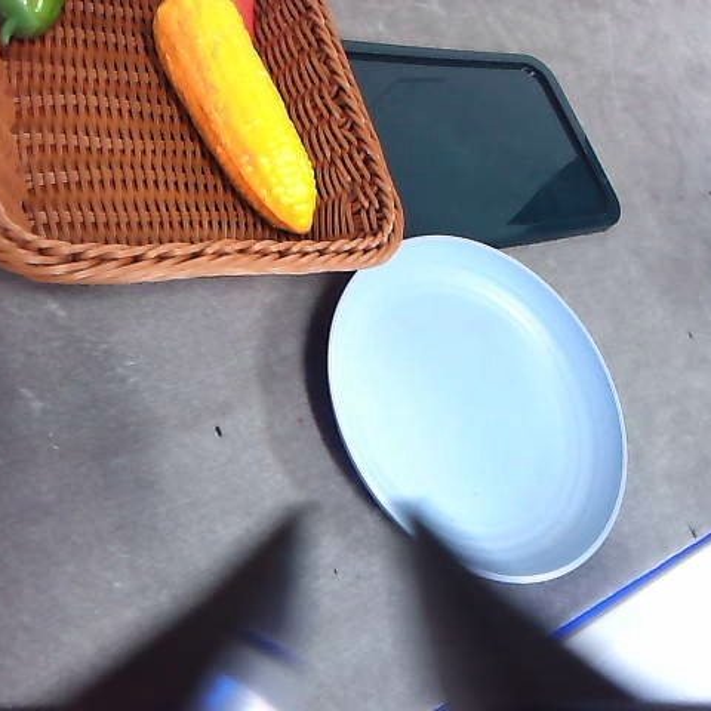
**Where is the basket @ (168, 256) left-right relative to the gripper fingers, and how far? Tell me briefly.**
Something like 0.075 m to the left.

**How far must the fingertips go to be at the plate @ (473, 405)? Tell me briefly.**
The plate is 0.285 m away.

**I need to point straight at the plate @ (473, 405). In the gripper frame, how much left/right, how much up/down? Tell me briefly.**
Shift 0.069 m to the right and 0.096 m down.

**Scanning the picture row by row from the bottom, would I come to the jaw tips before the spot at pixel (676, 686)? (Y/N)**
N.

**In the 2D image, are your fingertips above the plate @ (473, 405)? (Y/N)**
N.

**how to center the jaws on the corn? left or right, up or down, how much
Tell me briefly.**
About 0.059 m to the left and 0.069 m up.

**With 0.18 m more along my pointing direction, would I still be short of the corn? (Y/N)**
Y.

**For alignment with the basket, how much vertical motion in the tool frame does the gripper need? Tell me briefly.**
Around 0.014 m up, I think.

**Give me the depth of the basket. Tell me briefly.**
Maybe 0.268 m.

